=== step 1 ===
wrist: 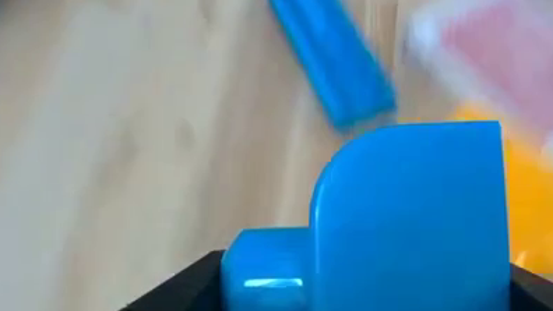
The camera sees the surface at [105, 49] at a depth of 24.8 cm.
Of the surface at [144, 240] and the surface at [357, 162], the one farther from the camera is the surface at [144, 240].
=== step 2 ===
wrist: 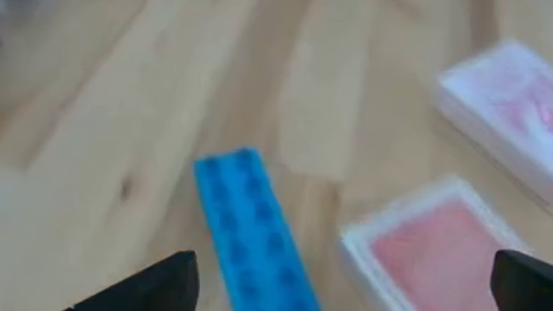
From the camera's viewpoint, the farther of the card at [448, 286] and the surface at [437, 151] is the surface at [437, 151].
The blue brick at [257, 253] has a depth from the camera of 18.8 cm.
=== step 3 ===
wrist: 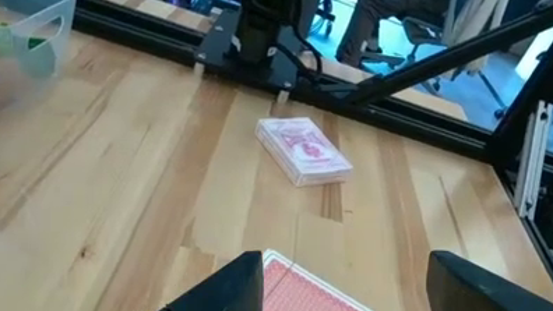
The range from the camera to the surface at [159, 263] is 31.8 cm.
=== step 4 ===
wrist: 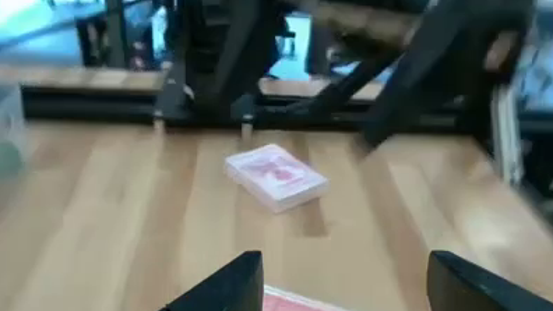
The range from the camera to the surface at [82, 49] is 237.1 cm.
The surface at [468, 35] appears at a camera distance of 20.5 cm.
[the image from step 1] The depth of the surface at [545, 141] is 20.4 cm.
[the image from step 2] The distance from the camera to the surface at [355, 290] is 18.7 cm.
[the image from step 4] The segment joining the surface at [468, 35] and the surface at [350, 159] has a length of 34.4 cm.
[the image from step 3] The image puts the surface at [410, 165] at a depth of 53.9 cm.
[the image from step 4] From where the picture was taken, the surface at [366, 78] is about 56.2 cm away.
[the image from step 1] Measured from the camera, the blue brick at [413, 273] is 8.2 cm away.
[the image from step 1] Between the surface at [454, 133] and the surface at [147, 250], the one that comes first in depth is the surface at [454, 133].
